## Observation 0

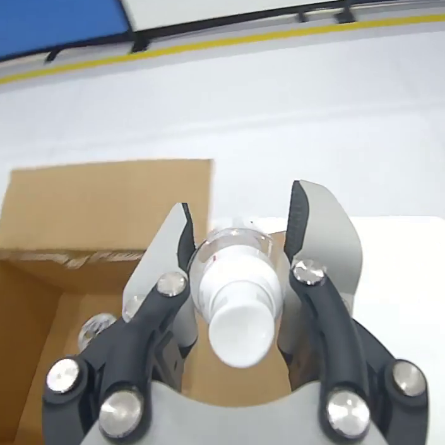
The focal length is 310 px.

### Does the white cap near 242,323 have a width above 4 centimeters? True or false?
false

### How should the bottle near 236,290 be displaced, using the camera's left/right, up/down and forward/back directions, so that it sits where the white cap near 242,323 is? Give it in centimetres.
0.2 right; 0.8 down; 0.2 back

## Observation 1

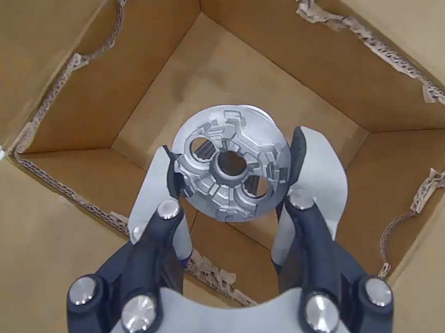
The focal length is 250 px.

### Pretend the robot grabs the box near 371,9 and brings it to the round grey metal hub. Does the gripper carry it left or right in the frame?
left

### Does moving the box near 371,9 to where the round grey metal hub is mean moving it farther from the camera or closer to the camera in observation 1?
closer

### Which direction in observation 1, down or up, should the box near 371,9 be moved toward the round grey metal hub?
down

